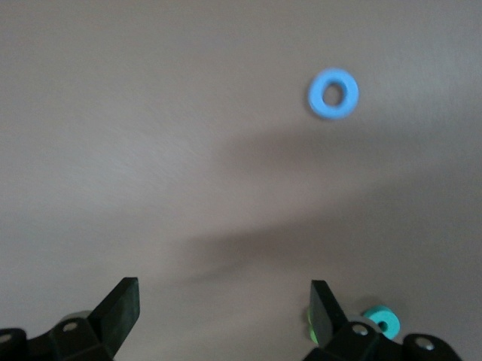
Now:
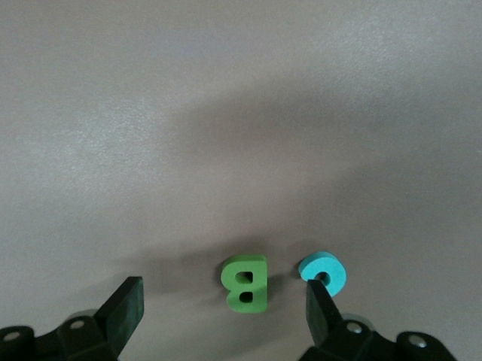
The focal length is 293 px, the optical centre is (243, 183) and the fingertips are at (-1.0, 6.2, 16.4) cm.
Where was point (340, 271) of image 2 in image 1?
[396, 322]
